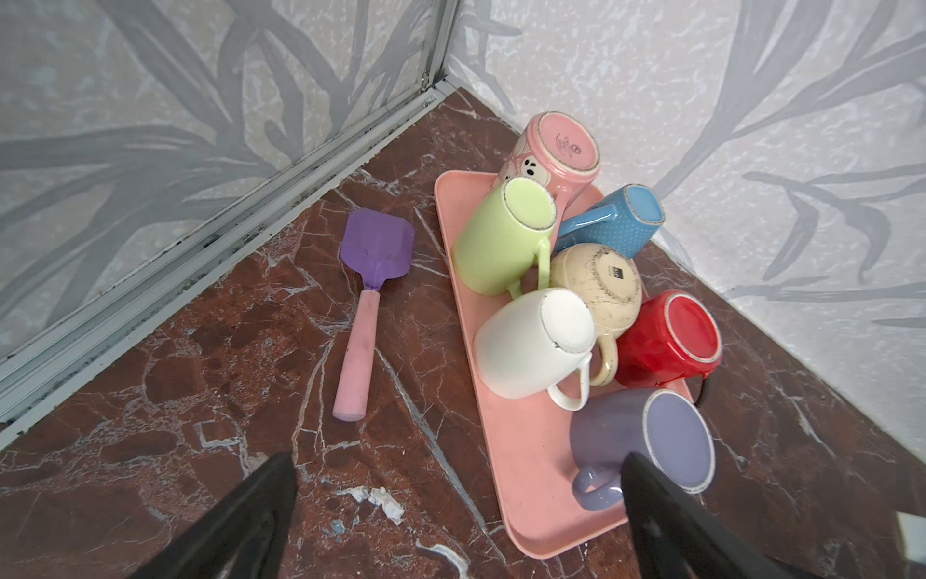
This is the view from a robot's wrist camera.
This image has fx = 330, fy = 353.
Would a small rightward step of the gripper, as seen by the wrist camera, shrink its side-to-side gap to the green mug at pixel (503, 240)?
A. no
B. yes

B

Ignoring the half of the frame that the blue mug at pixel (625, 218) is missing from, which half remains to look at, left or right?
A. right
B. left

A

